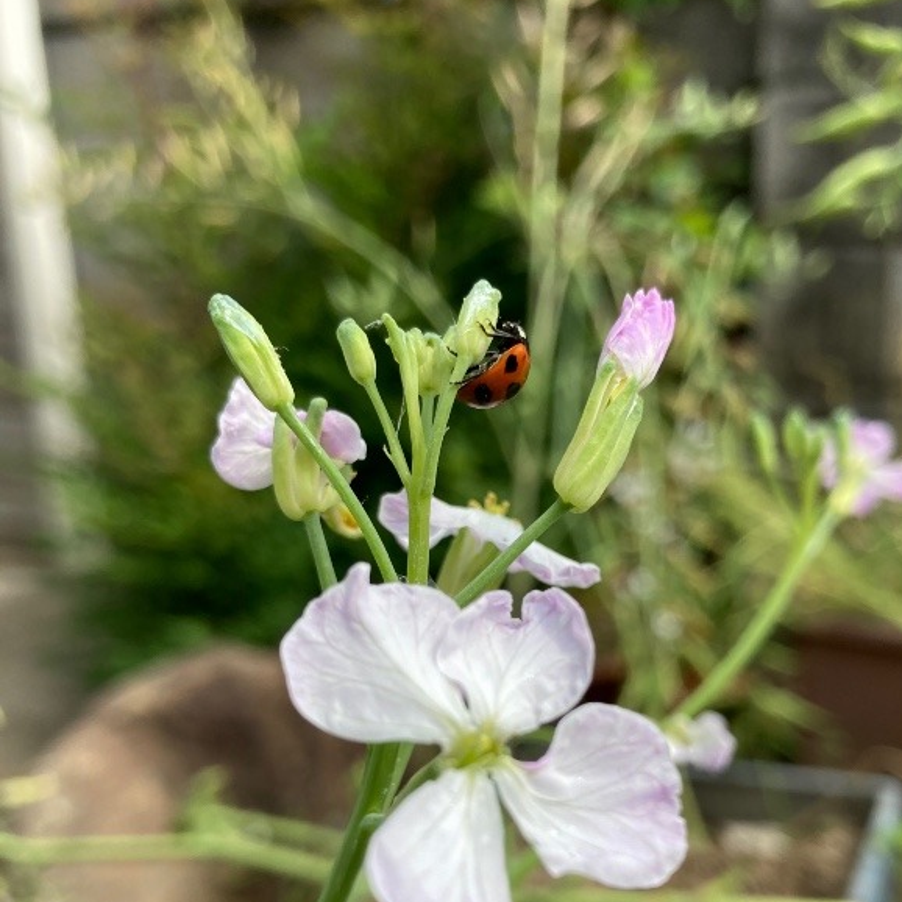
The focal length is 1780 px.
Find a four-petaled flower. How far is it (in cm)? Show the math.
Position in the image: (478, 773)
Edge pixels: (334, 589), (609, 885)
Span in the image = sqrt((609 - 334)^2 + (885 - 589)^2) = 404 px
Real span: about 2.6 cm
Distance = focal length * real span / span in the image = 1780 * 2.6 / 404 = 11.5 cm
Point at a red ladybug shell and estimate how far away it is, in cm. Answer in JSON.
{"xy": [498, 369], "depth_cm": 13.4}
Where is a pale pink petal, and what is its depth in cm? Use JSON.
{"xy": [450, 871], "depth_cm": 11.1}
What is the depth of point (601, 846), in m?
0.11
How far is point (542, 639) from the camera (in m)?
0.12
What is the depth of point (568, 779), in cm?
11.8
